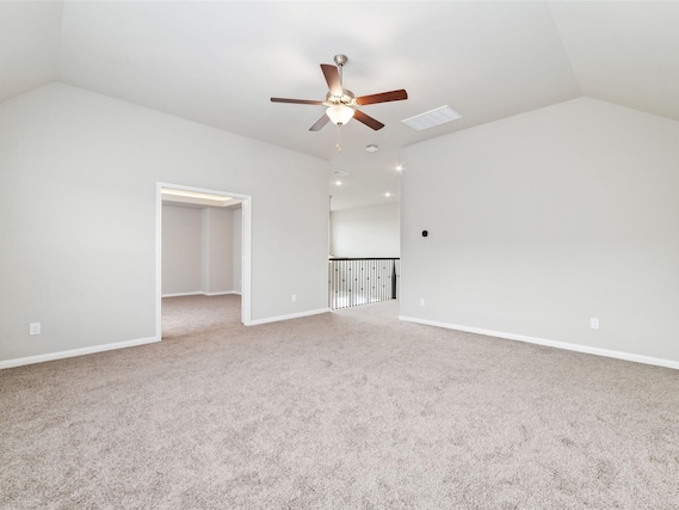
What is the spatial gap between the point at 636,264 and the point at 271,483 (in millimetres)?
4133

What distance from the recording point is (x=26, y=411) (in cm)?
237

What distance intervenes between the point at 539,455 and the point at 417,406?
2.70ft

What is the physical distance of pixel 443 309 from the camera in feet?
16.5

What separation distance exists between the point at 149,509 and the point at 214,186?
408 centimetres

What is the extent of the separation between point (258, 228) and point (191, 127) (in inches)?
68.8

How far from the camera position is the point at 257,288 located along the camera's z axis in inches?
208

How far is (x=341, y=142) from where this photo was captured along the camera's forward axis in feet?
17.3

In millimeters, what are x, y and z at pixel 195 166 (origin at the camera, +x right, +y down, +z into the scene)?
(-2060, -1261, 4580)

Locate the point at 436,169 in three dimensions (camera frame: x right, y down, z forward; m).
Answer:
(1.56, -1.38, 5.10)

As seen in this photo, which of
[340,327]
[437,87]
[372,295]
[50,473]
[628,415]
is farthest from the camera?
[372,295]

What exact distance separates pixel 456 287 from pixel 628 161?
2505mm

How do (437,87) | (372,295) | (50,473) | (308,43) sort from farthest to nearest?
(372,295) > (437,87) > (308,43) > (50,473)

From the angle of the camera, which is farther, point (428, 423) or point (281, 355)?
point (281, 355)

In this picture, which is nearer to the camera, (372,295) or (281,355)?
(281,355)

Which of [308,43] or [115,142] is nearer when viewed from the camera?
[308,43]

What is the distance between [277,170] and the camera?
18.3 feet

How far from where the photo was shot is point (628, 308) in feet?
11.3

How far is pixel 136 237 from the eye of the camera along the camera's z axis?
4081 millimetres

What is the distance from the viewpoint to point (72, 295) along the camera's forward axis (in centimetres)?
364

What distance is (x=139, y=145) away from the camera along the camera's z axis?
4.09 meters

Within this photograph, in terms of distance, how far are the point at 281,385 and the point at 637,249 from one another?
13.1 ft

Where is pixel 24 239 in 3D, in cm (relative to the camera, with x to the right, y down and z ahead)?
(-327, -16, 336)
